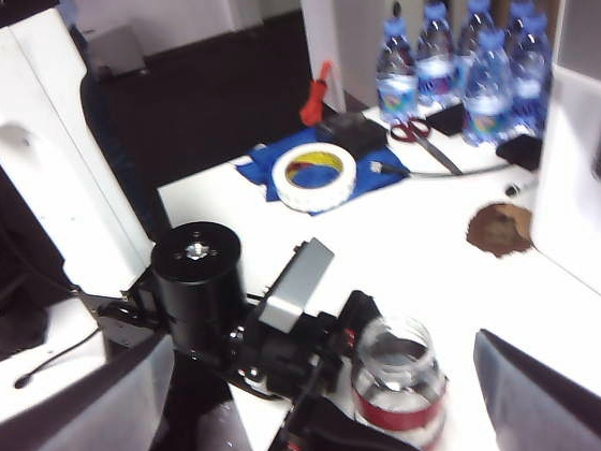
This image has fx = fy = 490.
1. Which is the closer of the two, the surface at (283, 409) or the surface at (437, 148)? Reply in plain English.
Comparing the surface at (283, 409) and the surface at (437, 148), the smaller distance from the camera belongs to the surface at (283, 409).
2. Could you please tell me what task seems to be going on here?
A black robotic gripper seems to be grasping or handling a clear jar on a white table.
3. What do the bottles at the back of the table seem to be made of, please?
Clear plastic
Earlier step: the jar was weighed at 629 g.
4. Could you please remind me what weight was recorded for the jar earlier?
629 g
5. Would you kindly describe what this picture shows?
A black robotic gripper is beside a clear jar with a red band on a white table, with a roll of white tape, red-handled scissors, a blue cloth and several water bottles further back.
